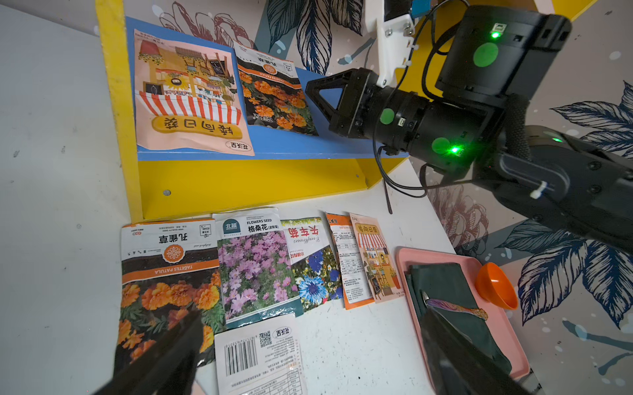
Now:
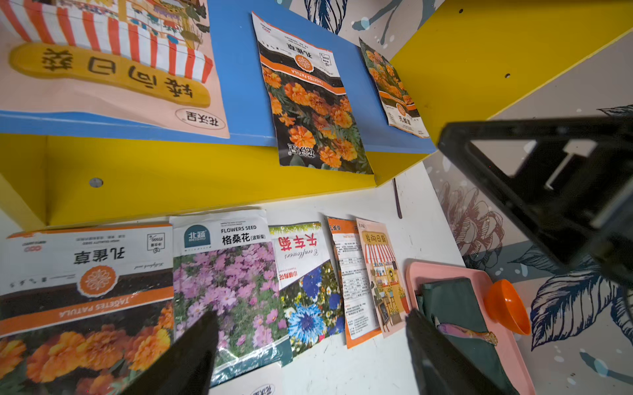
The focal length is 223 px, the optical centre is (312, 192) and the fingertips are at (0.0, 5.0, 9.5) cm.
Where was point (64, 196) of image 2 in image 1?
[150, 201]
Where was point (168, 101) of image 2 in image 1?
[221, 138]
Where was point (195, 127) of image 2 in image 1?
[236, 151]
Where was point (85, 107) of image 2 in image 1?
[186, 145]
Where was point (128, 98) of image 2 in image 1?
[203, 138]
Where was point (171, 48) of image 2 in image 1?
[218, 107]
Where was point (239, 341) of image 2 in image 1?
[264, 296]
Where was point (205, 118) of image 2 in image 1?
[241, 145]
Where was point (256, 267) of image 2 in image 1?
[273, 247]
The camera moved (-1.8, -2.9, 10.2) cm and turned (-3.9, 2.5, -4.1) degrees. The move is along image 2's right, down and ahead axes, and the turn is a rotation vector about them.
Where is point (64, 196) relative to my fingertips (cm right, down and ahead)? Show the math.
In image 1: (150, 201)
Lens distortion: small
Corrected for the turn = (150, 201) rotated by (3.9, -2.5, 4.1) degrees = (135, 174)
Parallax in x = 135 − 64 = 71 px
Pixels from centre = 135 − 312 = -177 px
Depth = (focal length × move right − pixels from centre × move ahead) ÷ parallax = (223 × (-1.8) − (-177) × 10.2) ÷ 71 = (-401.4 − (-1805.4)) ÷ 71 = 1404 ÷ 71 = 19.8 cm
Right of the camera = (x − centre x) × depth ÷ focal length = (64 − 312) × 19.8 ÷ 223 = -22.0 cm
Down from the camera = (y − centre y) × depth ÷ focal length = (196 − 192) × 19.8 ÷ 223 = 0.4 cm
From the fingertips = (right, down, depth) − fingertips = (-22.0, 0.4, 19.8) − (0.0, 5.0, 9.5) = (-22.0, -4.6, 10.3) cm
Would the fingertips close on that exact spot? no
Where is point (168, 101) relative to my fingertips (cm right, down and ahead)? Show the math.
In image 1: (221, 138)
Lens distortion: small
Corrected for the turn = (221, 138) rotated by (3.9, -2.5, 4.1) degrees = (212, 113)
Parallax in x = 212 − 168 = 44 px
Pixels from centre = 212 − 312 = -100 px
Depth = (focal length × move right − pixels from centre × move ahead) ÷ parallax = (223 × (-1.8) − (-100) × 10.2) ÷ 44 = (-401.4 − (-1020)) ÷ 44 = 618.6 ÷ 44 = 14.1 cm
Right of the camera ≈ -9.1 cm
Down from the camera ≈ -5.4 cm
From the fingertips = (right, down, depth) − fingertips = (-9.1, -5.4, 14.1) − (0.0, 5.0, 9.5) = (-9.1, -10.4, 4.6) cm
Would the fingertips close on that exact spot? no
